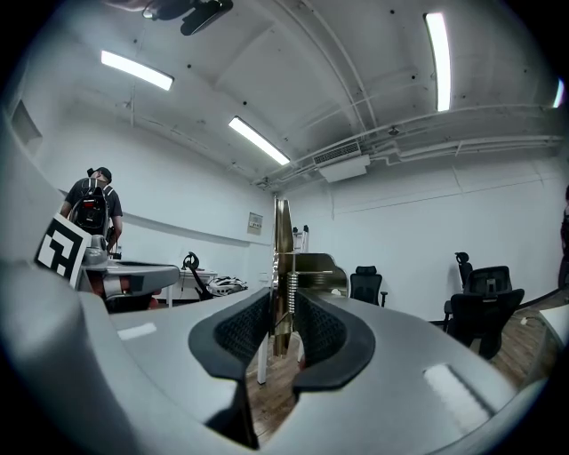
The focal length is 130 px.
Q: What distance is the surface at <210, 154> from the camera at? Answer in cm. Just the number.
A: 594.6
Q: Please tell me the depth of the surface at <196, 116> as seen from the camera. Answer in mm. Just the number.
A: 4180
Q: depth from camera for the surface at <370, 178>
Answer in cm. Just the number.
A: 569.4
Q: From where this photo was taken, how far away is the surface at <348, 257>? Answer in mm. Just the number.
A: 5626
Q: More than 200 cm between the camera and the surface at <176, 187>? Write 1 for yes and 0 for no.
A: 1
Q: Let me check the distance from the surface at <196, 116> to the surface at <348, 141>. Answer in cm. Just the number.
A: 647.1
